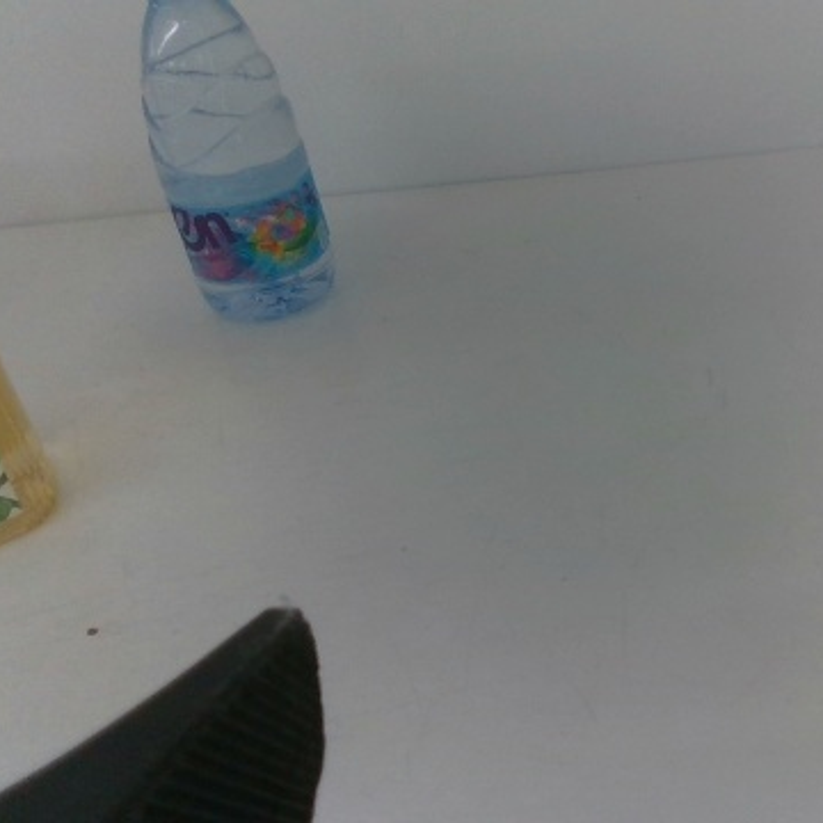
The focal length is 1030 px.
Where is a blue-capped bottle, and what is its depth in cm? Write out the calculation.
Location: (229, 158)
Edge pixels: (161, 177), (295, 132)
Size in the image = sqrt((295 - 161)^2 + (177 - 132)^2) = 141 px
True size: about 6.2 cm
Distance from the camera = focal length * true size / size in the image = 1030 * 6.2 / 141 = 45.3 cm
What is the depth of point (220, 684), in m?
0.10
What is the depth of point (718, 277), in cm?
49.6
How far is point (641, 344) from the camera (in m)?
0.45
